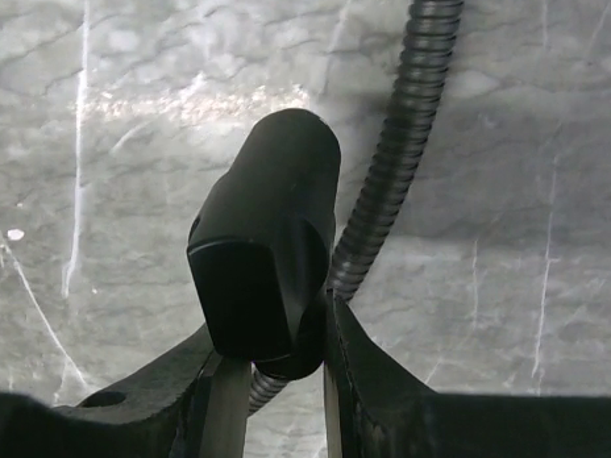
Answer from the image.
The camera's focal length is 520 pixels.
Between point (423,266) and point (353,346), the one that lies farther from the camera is point (423,266).
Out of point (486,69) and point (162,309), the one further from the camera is point (162,309).
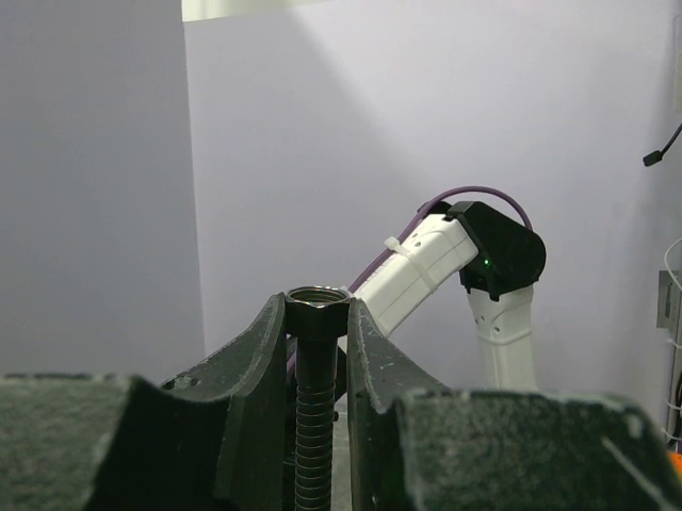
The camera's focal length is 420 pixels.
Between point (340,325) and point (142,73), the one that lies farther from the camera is point (142,73).
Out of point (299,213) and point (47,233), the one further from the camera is point (299,213).
